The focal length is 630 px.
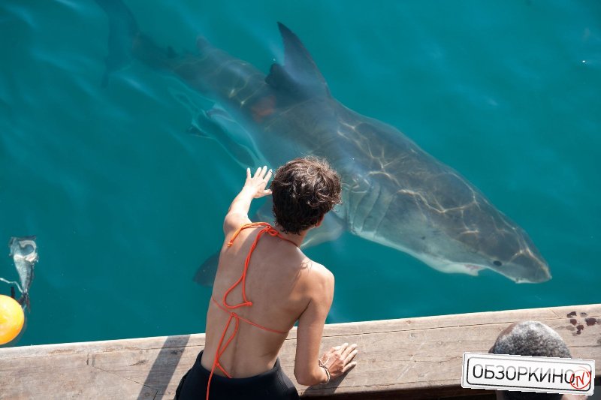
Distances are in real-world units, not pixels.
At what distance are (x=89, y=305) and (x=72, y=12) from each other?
3623mm

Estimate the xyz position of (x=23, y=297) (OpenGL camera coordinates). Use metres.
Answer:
(-2.28, -0.80, -5.20)

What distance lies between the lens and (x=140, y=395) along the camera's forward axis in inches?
109

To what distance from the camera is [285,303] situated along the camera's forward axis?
2.36m

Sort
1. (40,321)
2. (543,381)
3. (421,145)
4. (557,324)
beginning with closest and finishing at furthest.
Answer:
(543,381)
(557,324)
(40,321)
(421,145)

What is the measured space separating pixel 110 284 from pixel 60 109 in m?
2.11

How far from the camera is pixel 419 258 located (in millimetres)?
5586

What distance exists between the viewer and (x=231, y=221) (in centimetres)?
261

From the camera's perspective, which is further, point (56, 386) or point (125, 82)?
point (125, 82)

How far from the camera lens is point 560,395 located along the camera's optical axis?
5.88 feet

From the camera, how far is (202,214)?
5.89 metres

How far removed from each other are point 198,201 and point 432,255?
222 centimetres

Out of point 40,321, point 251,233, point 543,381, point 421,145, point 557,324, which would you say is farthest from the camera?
point 421,145

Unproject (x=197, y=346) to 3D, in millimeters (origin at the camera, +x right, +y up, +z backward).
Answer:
(-479, -679, -2928)

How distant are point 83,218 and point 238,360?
3.73 m

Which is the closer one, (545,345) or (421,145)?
(545,345)

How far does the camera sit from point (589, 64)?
7164 mm

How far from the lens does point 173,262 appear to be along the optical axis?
18.3 feet

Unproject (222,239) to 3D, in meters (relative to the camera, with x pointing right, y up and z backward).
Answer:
(-0.71, -0.36, -5.77)

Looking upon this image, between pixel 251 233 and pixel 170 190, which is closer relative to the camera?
pixel 251 233

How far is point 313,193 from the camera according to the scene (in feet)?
7.44

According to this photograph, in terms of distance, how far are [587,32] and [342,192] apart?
399cm

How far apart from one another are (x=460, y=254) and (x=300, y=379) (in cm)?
307
